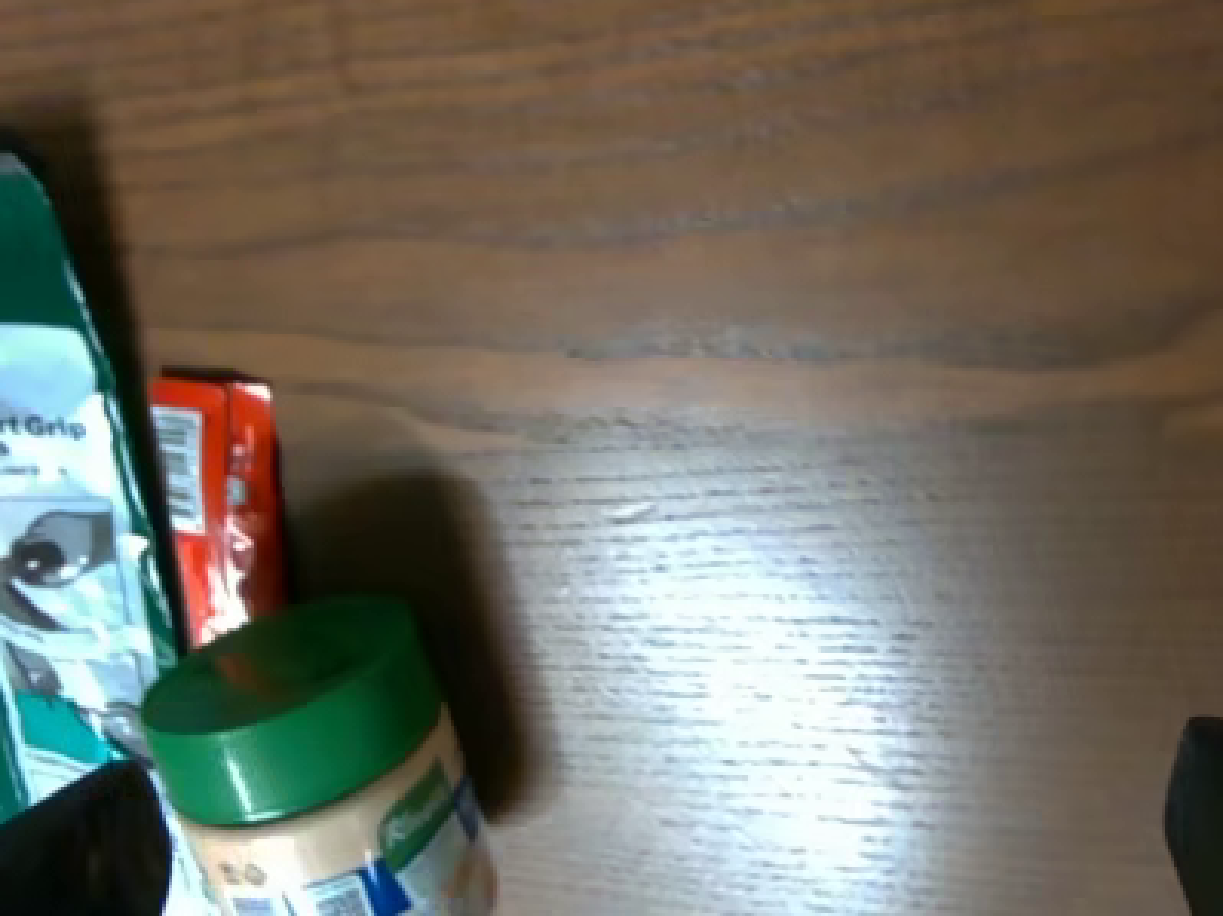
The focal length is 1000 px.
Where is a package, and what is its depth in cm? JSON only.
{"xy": [209, 412], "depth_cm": 25.5}
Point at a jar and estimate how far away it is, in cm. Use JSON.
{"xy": [298, 727], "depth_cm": 21.3}
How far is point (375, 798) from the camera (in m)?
0.223
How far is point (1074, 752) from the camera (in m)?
0.228
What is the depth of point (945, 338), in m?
0.203
